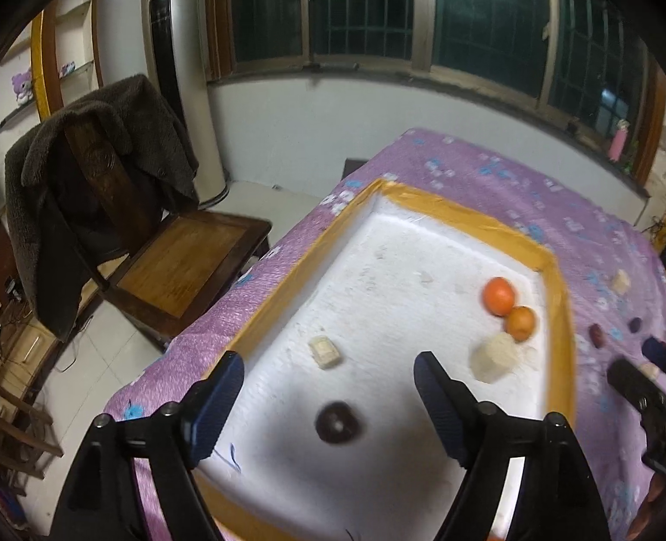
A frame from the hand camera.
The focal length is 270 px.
The Euclidean distance from pixel (266, 263) to the white tray seen at (418, 267) measures 13.5 cm.
The oranges seen at (498, 295) have a depth from the camera of 18.7 cm.
Judging by eye, the white tray seen at (418, 267) is 23.2 cm from the camera.
Along the depth axis, pixel (266, 263) lies beyond the dark round fruit seen at (338, 422) by 9.8 cm.
